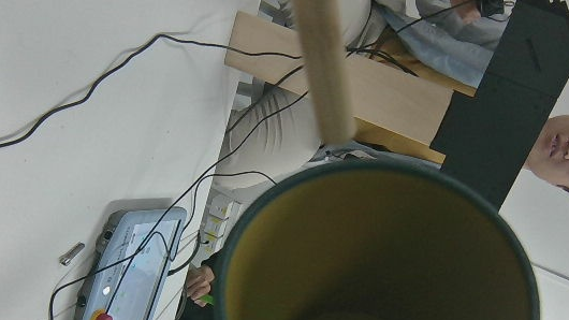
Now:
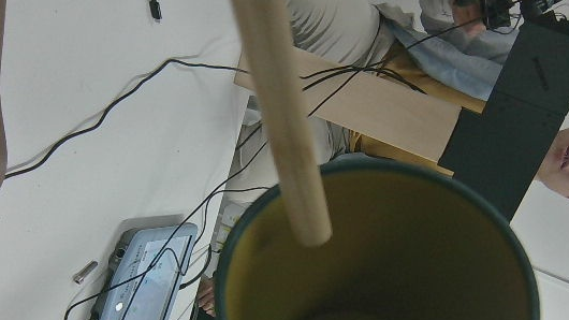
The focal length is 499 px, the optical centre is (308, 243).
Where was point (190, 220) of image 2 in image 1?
[179, 204]
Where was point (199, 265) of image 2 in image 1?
[187, 252]
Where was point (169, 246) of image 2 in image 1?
[157, 229]
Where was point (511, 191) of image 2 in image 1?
[504, 174]
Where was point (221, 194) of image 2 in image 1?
[210, 179]
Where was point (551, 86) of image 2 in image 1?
[544, 68]
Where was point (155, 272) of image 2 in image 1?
[143, 256]
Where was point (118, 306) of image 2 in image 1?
[105, 290]
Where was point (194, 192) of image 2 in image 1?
[184, 175]
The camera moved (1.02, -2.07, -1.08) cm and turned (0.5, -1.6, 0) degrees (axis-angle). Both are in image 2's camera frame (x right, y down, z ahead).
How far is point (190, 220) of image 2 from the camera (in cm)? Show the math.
In image 1: (179, 204)
Lens distortion: small
Without the rotation = (179, 204) rotated by (-0.5, 1.6, 0) degrees = (194, 209)
Disparity in y = 209 - 220 = -11 px
Pixels from centre = 209 - 243 = -34 px
Depth = (focal length * move down - pixels from centre * move ahead) / disparity = (499 * (-2.07) - (-34) * (-1.08)) / (-11) = (-1032.93 - 36.72) / (-11) = -1069.65 / (-11) = 97.2 cm
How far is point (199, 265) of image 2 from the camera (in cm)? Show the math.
In image 1: (187, 252)
Lens distortion: small
Without the rotation = (187, 252) rotated by (-0.5, 1.6, 0) degrees = (202, 256)
Disparity in y = 256 - 265 = -9 px, too small to triangulate
Depth by eye ≈ 111.3 cm
